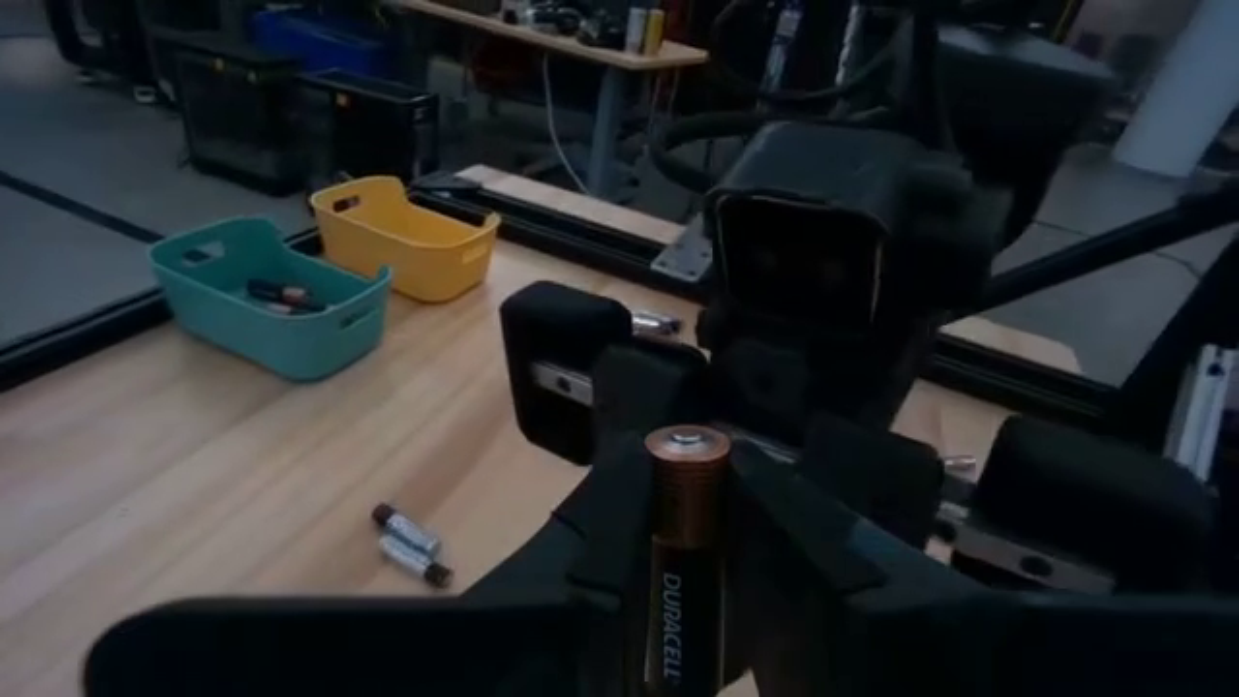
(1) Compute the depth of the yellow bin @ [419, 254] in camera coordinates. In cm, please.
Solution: 51.1
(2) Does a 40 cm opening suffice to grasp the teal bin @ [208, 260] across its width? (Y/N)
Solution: Y
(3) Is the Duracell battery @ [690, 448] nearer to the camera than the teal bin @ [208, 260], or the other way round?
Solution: Duracell battery
